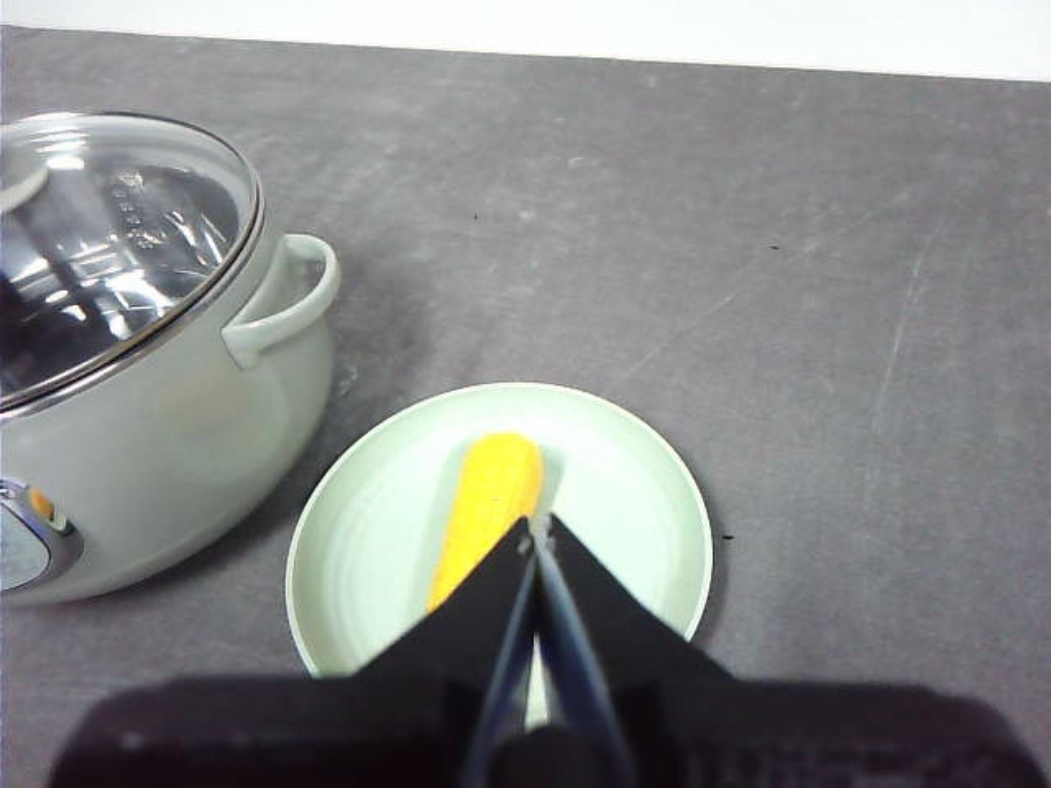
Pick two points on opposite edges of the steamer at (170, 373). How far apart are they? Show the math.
Physical span ≈ 23.7 cm
Edge pixels: (170, 120), (170, 567)
Span in the image = 567 - 120 = 447 px
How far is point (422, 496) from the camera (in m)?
0.393
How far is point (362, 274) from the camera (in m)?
0.533
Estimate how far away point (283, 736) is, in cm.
5.2
